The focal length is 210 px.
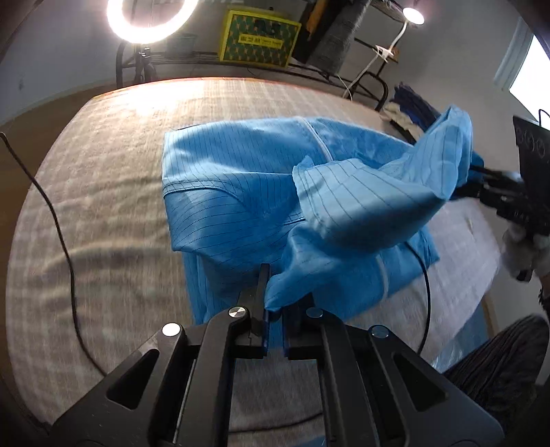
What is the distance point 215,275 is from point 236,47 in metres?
1.00

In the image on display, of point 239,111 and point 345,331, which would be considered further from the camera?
point 239,111

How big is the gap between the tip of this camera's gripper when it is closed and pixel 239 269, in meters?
0.02

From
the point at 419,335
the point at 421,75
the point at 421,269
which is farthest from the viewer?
the point at 421,75

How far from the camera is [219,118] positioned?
1.030 ft

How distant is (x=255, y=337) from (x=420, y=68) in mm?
1857

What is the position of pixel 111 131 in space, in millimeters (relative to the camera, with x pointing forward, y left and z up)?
(250, 272, 142)

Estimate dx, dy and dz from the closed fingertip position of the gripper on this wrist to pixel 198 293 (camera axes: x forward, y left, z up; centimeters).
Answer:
(2.5, 6.2, -2.8)

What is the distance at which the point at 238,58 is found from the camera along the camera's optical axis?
76.7 centimetres

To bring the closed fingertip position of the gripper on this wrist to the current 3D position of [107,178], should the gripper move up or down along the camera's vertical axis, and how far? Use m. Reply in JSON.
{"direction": "up", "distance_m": 0.083}

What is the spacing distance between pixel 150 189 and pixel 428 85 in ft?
5.71

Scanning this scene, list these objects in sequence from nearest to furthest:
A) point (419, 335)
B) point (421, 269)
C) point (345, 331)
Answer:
point (345, 331) → point (419, 335) → point (421, 269)

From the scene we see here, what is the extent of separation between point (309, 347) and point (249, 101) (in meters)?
0.42

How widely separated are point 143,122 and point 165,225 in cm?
21.6

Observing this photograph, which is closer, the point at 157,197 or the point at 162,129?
the point at 157,197

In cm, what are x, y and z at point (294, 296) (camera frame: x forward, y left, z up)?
(8.7, -0.8, -3.5)

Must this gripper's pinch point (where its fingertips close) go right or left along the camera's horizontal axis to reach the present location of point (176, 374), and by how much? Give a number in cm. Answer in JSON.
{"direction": "left", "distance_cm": 3.3}

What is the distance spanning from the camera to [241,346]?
6.6 centimetres

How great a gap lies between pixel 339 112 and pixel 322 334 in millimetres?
517

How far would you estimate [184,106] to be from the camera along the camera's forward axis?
31.9cm

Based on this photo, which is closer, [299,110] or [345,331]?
[345,331]

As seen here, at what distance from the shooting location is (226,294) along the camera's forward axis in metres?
0.14

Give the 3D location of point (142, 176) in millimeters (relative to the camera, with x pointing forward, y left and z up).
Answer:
(215, 160, 49)

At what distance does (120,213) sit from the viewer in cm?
18.2

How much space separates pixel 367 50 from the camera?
3.716 feet

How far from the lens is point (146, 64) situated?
0.39 metres

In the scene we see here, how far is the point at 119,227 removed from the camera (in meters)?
0.17
